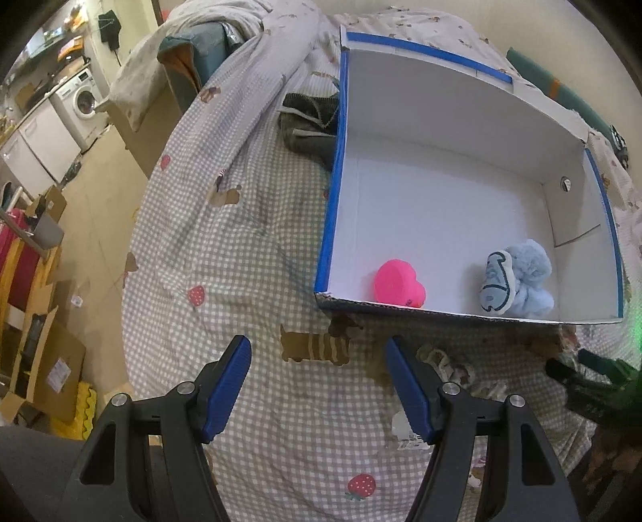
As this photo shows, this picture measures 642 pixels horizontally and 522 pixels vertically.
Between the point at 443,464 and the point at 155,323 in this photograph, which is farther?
the point at 155,323

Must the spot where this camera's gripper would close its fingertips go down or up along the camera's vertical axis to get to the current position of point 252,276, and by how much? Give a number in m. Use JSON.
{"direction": "up", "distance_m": 0.032}

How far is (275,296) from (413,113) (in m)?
0.251

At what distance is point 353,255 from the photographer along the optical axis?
9.52 inches

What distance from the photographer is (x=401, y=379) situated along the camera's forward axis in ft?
0.274

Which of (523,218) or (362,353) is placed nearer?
(362,353)

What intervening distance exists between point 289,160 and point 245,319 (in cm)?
21.6

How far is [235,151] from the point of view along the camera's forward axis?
0.299 m

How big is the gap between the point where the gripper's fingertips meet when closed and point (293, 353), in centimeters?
8.2

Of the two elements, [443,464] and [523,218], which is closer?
[443,464]

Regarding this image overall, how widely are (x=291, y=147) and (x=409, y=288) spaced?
0.809 ft

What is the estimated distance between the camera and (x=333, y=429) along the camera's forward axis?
0.164m

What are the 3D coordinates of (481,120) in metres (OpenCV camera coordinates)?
(0.190, -0.178, 0.199)

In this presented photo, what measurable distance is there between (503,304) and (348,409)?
17.5 cm

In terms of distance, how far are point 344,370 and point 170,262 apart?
0.224m

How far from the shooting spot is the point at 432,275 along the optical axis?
23.3cm

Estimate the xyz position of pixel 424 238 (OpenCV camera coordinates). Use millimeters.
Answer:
(111, -37, 243)

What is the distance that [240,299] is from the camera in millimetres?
225

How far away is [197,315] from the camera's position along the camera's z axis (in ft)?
0.720

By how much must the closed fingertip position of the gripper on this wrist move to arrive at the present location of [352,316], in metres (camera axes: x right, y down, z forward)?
(0.031, 0.004, 0.090)

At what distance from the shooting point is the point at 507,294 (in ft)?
0.615

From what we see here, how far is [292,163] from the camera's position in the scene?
1.006ft

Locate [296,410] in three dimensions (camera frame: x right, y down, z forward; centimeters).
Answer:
(-1.9, 11.4, 18.3)

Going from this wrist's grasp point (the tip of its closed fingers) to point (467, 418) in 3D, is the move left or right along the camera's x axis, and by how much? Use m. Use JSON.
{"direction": "right", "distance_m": 0.045}

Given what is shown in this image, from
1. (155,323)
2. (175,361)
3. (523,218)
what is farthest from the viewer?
(523,218)

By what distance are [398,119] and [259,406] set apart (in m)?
0.329

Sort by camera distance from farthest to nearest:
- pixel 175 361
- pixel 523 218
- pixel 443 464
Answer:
pixel 523 218 → pixel 175 361 → pixel 443 464
